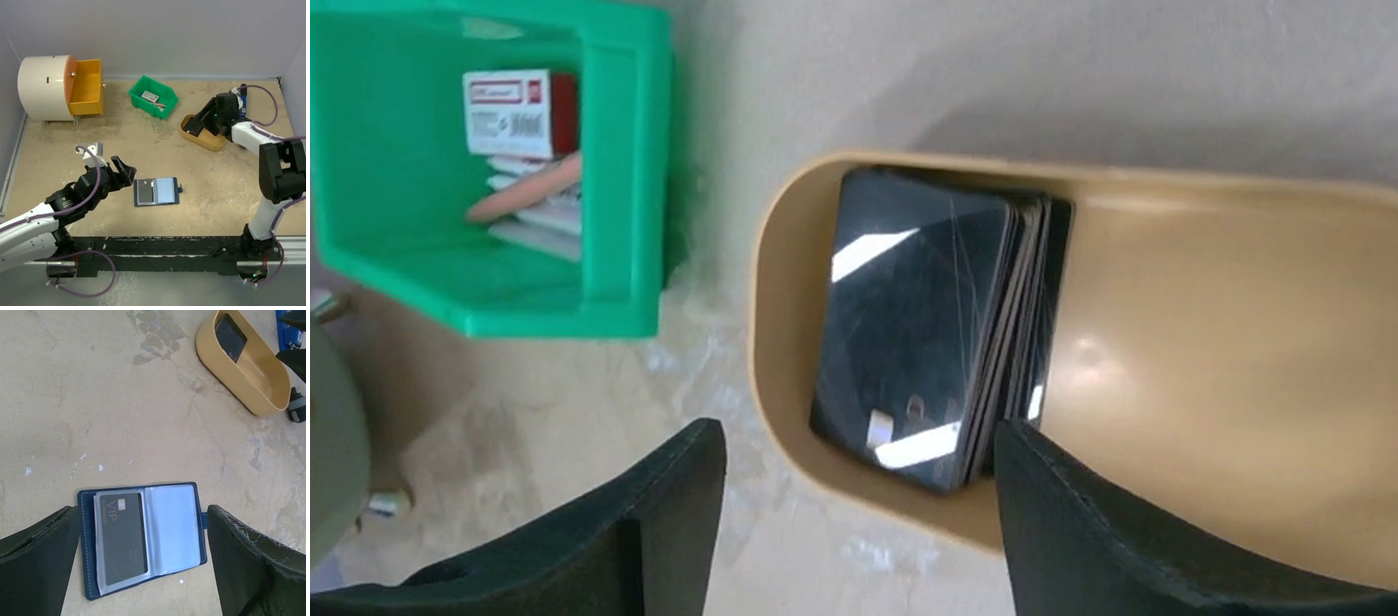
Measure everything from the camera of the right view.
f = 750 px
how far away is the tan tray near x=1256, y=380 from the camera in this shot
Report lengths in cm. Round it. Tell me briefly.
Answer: Relative to the camera, the tan tray near x=1256, y=380 sits at a depth of 18 cm.
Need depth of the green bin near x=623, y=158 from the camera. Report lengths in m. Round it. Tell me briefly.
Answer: The z-distance from the camera to the green bin near x=623, y=158 is 0.27 m.
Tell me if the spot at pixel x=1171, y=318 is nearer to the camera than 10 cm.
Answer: no
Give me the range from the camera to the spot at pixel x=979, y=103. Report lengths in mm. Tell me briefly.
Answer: From the lens, the spot at pixel x=979, y=103 is about 225 mm away.
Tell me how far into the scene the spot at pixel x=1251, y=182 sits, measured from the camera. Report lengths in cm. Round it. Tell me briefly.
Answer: In this image, the depth of the spot at pixel x=1251, y=182 is roughly 15 cm.
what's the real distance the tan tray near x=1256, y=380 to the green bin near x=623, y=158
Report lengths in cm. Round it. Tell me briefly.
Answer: Going straight from the tan tray near x=1256, y=380 to the green bin near x=623, y=158 covers 22 cm.
